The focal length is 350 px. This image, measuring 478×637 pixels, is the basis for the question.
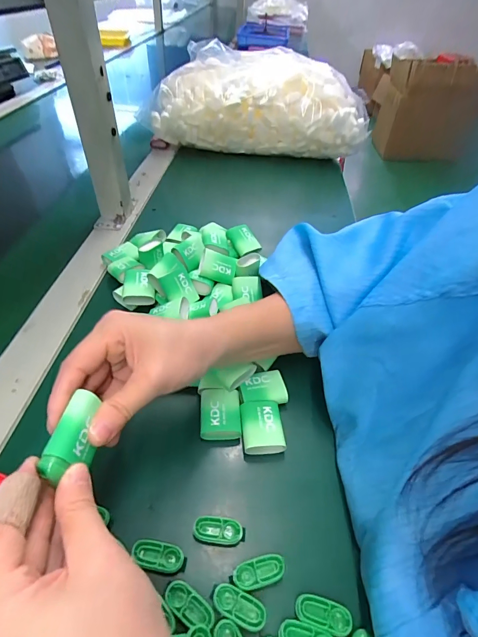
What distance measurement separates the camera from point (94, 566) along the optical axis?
0.156 metres

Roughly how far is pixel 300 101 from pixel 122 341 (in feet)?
2.054

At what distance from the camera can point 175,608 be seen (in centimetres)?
21.8

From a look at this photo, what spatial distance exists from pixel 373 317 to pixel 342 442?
10.7 centimetres

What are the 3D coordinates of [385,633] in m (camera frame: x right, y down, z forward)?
(0.081, 0.174, 0.194)

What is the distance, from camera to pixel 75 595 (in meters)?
0.145

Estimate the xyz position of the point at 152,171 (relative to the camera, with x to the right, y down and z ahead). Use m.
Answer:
(-0.163, -0.276, 0.661)

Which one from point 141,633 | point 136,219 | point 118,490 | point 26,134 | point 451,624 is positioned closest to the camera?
point 141,633

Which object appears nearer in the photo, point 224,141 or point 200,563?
point 200,563

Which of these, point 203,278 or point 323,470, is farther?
point 203,278

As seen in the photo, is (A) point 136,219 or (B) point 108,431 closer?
(B) point 108,431

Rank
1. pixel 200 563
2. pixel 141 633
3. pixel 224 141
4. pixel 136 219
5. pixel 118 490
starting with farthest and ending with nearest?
pixel 224 141 > pixel 136 219 > pixel 118 490 > pixel 200 563 > pixel 141 633

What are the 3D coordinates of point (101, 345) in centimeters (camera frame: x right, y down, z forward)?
(-8.8, 1.7, 22.5)

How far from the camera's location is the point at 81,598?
0.474ft

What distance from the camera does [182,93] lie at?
2.215ft

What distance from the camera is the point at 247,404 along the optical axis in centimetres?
31.2

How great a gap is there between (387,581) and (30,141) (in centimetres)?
126.3

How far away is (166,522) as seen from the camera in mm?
260

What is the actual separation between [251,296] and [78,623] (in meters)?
0.313

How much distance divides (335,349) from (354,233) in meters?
0.122

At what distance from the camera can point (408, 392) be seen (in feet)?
0.815

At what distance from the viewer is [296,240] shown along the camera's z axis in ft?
1.283

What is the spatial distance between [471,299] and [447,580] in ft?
0.529
